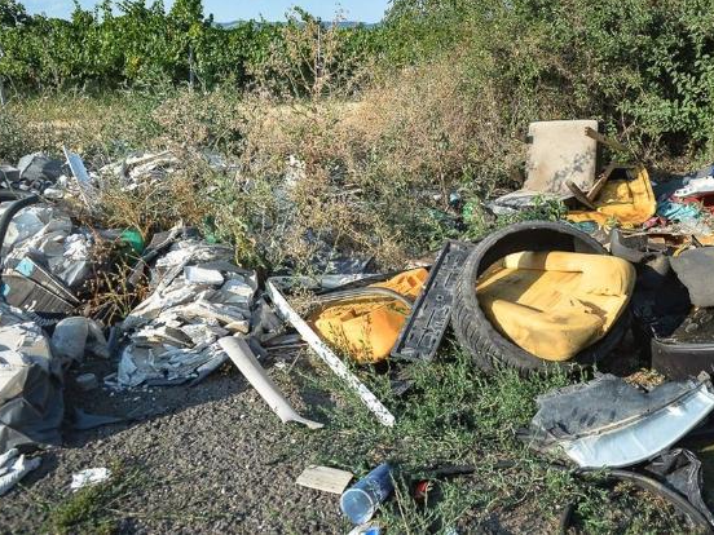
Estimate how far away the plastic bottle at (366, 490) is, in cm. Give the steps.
Opposite edges: (341, 511), (393, 471)
True span ≈ 24.9 cm
Span in pixels = √((393 - 341)² + (511 - 471)²) = 66 px
Focal length ≈ 810 px
Distance = focal length · true span / span in pixels = 810 · 24.9 / 66 = 305.6 cm
